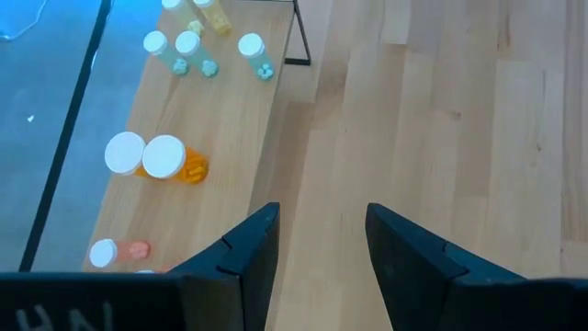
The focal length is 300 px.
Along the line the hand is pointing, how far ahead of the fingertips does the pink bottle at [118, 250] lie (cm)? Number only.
16.5
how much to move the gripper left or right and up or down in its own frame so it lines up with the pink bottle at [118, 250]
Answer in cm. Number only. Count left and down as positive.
19.8, 13.1
